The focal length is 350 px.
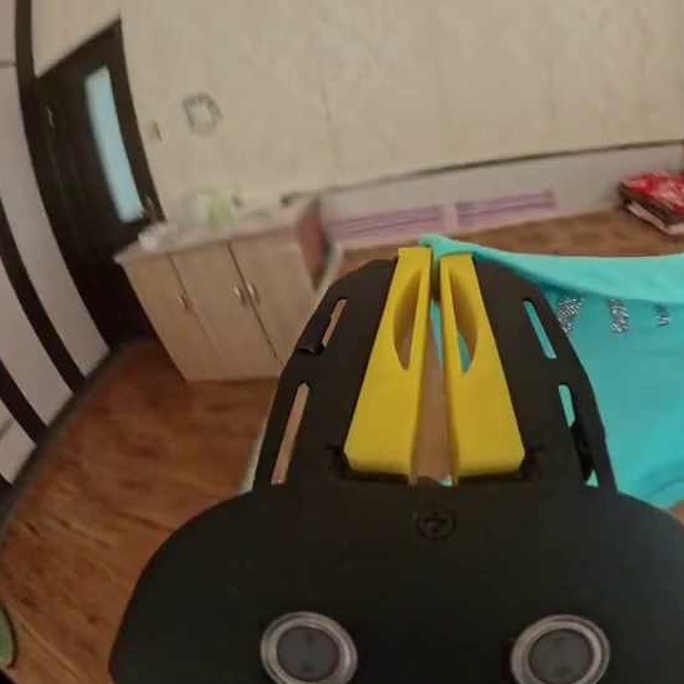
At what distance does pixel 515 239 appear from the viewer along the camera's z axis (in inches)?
57.51

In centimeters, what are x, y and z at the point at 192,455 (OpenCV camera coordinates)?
(-76.8, 58.8, 174.8)

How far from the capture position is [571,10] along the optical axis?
0.91 meters

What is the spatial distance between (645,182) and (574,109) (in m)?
0.56

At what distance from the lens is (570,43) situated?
1.01 metres

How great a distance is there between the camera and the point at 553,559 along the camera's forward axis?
45 mm

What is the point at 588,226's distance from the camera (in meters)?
1.36

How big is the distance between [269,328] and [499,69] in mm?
1743

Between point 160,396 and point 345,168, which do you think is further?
point 160,396

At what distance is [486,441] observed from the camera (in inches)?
2.63

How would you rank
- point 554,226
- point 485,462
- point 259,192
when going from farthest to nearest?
point 259,192
point 554,226
point 485,462

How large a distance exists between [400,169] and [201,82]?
3.975 ft

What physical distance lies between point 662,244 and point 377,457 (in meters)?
1.71

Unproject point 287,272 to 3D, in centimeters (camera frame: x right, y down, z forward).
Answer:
(-25.9, -31.2, 164.7)

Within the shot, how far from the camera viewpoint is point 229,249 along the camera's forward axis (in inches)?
64.03

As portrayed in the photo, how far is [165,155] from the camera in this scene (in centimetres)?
182.9

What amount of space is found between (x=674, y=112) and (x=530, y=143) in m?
0.97

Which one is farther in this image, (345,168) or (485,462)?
(345,168)

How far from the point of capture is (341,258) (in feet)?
5.89

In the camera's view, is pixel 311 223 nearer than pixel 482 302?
No

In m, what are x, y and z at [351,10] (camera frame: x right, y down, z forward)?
(-0.068, -1.497, 1.176)

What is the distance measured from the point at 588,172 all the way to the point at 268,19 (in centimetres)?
188.3

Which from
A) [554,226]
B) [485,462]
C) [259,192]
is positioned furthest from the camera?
[259,192]
